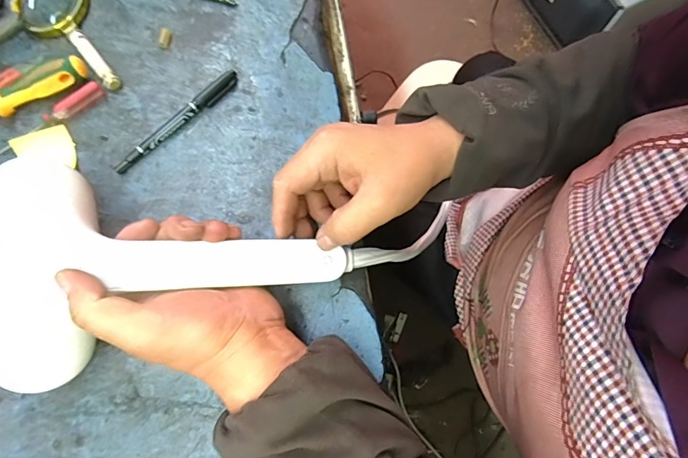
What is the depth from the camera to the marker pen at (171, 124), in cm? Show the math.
Edges: (116, 172), (237, 73)
Physical span across the view ≈ 14.1 cm
Span in the image = √((237 − 116)² + (172 − 73)²) = 156 px
Focal length ≈ 420 px
Depth = focal length × physical span ÷ span in the image = 420 × 14.1 ÷ 156 = 38.0 cm
